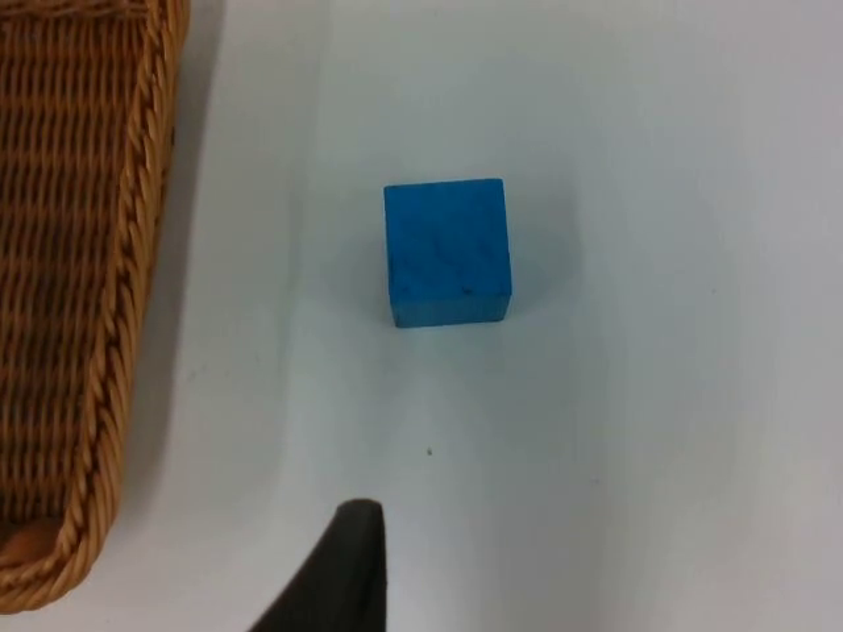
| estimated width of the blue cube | 4.9 centimeters |
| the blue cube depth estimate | 32.0 centimeters |
